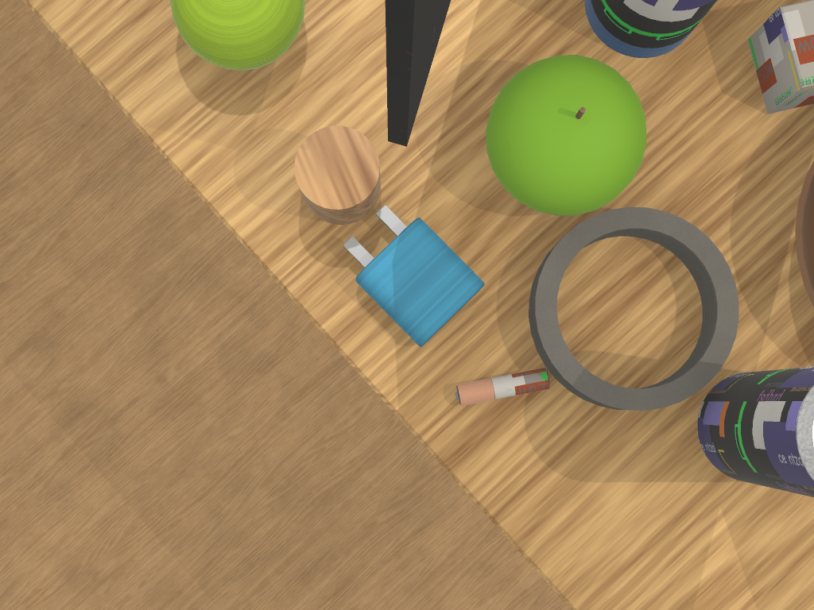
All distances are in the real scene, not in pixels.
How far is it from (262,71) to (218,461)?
0.898m

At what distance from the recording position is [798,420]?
382mm

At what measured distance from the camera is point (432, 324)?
0.491m

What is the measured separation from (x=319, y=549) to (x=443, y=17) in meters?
1.023

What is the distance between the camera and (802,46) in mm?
482

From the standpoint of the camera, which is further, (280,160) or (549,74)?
(280,160)

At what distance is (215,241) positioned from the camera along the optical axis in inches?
54.07

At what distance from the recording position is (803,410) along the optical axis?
382 mm

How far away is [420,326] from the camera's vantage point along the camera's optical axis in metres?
0.492

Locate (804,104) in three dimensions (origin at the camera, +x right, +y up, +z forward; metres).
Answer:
(0.199, 0.100, 0.522)

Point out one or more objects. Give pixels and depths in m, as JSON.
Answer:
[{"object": "battery", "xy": [502, 387], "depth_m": 0.501}, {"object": "plug", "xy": [415, 277], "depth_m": 0.493}]

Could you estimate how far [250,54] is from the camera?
0.485m

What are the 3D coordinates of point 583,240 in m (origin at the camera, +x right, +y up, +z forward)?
(0.083, 0.031, 0.495)

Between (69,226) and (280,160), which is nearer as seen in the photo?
(280,160)

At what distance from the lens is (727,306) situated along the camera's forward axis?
1.616 feet

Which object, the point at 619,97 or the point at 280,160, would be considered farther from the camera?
the point at 280,160

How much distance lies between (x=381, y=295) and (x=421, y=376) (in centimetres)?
4.8

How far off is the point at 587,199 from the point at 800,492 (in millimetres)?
153
